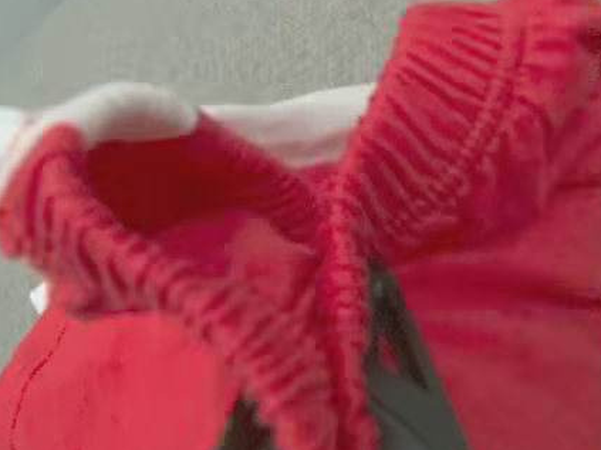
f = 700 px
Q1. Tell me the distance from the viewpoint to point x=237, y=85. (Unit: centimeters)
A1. 26.5cm.

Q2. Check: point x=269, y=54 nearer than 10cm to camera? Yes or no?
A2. No.

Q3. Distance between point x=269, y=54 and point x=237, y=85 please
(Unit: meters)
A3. 0.017m.

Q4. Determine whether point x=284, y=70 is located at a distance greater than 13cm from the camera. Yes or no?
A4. Yes.

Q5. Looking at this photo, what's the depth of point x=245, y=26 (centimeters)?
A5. 27.6cm.

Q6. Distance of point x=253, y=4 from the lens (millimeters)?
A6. 278mm.

